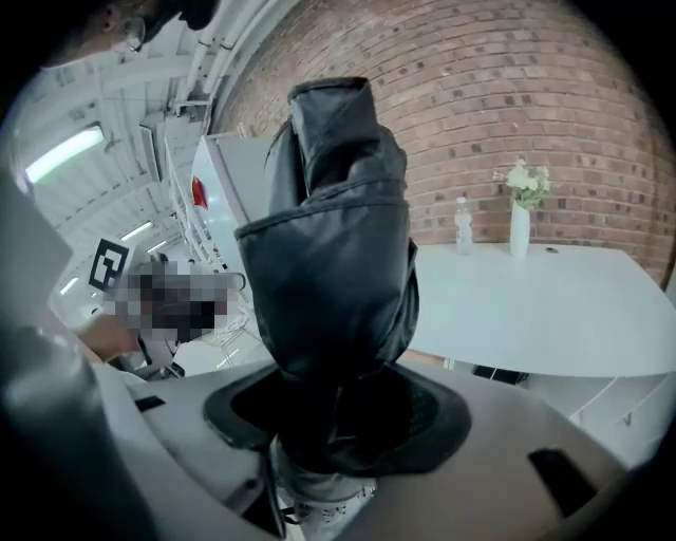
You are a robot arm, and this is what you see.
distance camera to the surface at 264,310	7.1 centimeters.
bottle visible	Yes.
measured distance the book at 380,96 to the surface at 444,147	Book not found.
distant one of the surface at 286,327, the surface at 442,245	The surface at 442,245.
